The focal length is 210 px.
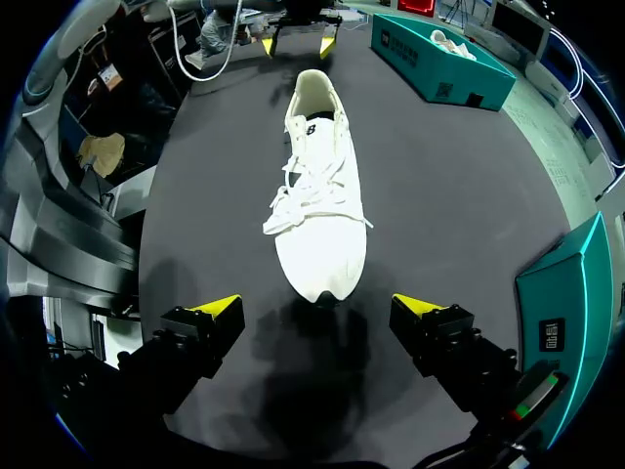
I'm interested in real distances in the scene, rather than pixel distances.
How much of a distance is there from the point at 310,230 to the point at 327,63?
1.673 feet

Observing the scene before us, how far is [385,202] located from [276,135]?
217 millimetres

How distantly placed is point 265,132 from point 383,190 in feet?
0.76

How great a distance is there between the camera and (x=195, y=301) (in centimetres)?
23.7

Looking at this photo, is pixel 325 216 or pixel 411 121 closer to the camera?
pixel 325 216

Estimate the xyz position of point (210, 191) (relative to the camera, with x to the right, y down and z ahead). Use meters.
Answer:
(-0.173, -0.055, 0.303)

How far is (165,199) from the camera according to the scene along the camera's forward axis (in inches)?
12.07

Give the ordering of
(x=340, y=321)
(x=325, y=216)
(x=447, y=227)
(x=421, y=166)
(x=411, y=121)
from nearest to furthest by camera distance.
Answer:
(x=325, y=216) < (x=340, y=321) < (x=447, y=227) < (x=421, y=166) < (x=411, y=121)

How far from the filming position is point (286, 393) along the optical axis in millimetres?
187

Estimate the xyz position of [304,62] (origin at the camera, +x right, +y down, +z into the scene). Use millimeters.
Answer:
(-36, -464, 457)

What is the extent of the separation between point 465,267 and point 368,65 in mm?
538

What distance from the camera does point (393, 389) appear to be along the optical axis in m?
0.18

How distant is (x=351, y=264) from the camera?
0.631 feet

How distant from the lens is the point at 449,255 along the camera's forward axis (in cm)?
23.7

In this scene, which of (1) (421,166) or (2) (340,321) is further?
(1) (421,166)

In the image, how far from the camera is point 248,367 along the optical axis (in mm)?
202

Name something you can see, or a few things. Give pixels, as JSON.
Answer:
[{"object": "shoe", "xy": [317, 195]}]

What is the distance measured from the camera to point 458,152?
0.30 m
